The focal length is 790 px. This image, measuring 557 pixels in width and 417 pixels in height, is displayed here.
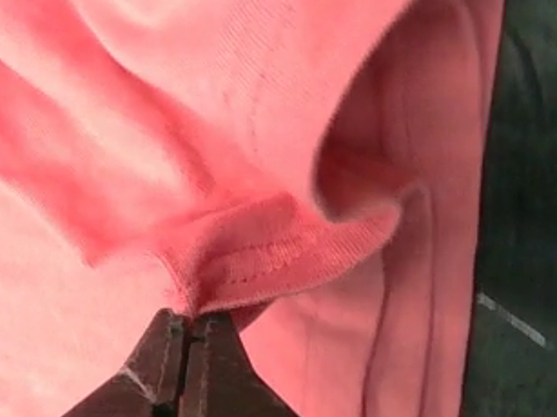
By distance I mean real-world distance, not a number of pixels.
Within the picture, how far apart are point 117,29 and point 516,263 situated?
0.096 meters

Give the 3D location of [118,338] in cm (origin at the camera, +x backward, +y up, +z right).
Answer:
(-22.4, -3.7, -4.6)

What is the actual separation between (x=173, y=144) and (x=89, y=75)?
24mm

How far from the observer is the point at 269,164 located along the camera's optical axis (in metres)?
0.148

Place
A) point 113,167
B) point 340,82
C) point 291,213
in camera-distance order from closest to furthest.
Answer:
point 340,82 < point 291,213 < point 113,167

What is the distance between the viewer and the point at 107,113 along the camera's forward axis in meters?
0.168

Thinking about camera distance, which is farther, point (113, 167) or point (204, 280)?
point (113, 167)

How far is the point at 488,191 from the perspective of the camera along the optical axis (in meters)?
0.166

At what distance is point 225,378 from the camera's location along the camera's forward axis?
0.337 ft

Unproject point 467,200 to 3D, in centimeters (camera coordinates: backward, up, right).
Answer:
(-16.6, 0.2, 3.9)

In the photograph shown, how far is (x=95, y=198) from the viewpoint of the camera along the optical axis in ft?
0.593

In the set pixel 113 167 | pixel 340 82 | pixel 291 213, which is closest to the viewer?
pixel 340 82

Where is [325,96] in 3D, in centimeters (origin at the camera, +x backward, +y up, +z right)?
(-13.7, 1.9, 0.8)

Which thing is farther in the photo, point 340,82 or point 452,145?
point 452,145

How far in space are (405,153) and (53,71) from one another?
78 millimetres

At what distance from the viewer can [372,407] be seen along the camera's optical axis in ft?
0.629

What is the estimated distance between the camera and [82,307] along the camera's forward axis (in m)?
0.225

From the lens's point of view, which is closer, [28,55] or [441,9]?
[441,9]

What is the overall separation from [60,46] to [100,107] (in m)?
0.017

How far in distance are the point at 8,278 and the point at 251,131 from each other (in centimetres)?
12.1

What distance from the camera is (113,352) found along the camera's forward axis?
0.228 meters

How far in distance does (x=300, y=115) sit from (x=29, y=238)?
11.4cm

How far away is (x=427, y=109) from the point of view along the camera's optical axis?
0.160 meters
